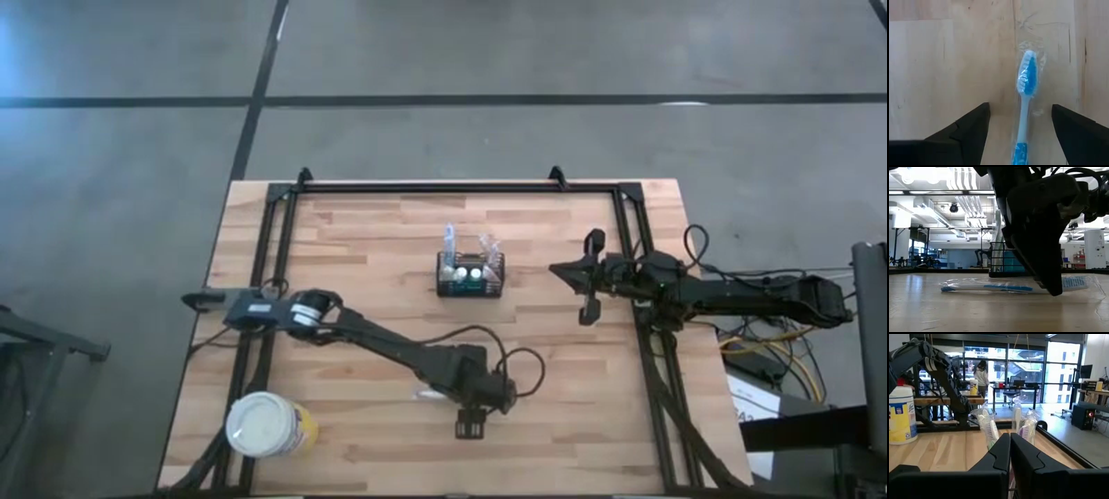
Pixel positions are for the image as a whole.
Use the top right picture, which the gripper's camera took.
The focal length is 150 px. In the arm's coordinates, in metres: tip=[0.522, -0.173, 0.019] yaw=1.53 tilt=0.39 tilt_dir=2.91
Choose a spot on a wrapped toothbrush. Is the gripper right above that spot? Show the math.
Wrapped toothbrush: pixel (1027, 78)
Going straight down, the gripper lands at: (1020, 109)
Gap right in the image ≈ 0.003 m
Gap up in the image ≈ 0.023 m
Image right, in the arm's axes = (cos(yaw), sin(yaw)) = (cos(1.53), sin(1.53)) = (0.041, 0.999)
Image up, in the arm's axes = (-sin(yaw), cos(yaw)) = (-0.999, 0.041)
Move = gap right × image right + gap up × image up = 0.003 × (0.041, 0.999) + 0.023 × (-0.999, 0.041) = (-0.023, 0.004) m
New position = tip + move = (0.522, -0.173) + (-0.023, 0.004) = (0.499, -0.169) m
Distance to move = √((-0.023)² + 0.004²) = 0.023 m
Lined up (within 0.02 m)? 0.023 ≥ 0.02, so no
